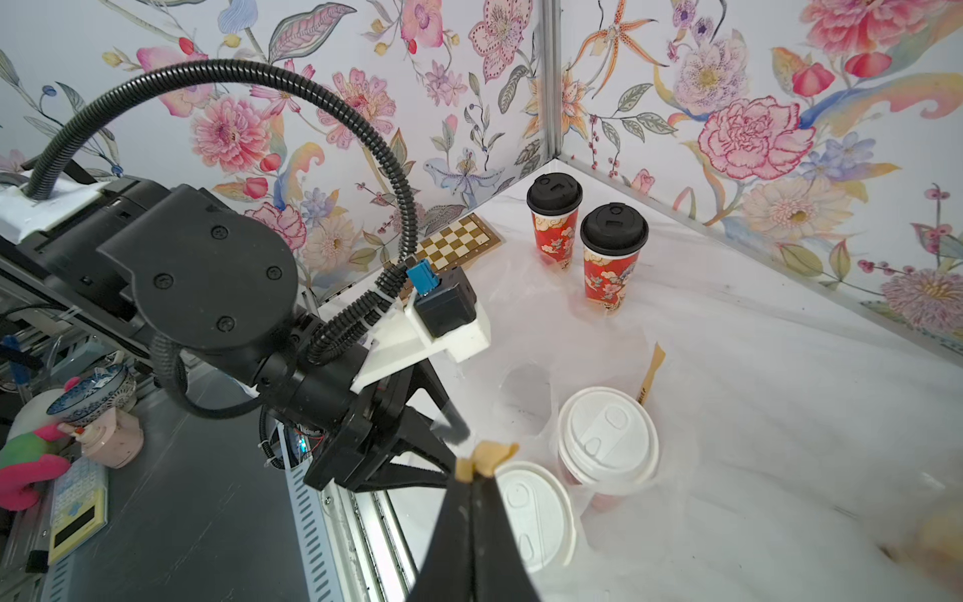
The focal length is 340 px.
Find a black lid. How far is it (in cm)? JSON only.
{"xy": [553, 193], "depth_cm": 53.3}
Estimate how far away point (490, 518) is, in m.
0.071
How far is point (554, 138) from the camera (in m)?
0.931
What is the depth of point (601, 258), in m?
0.473
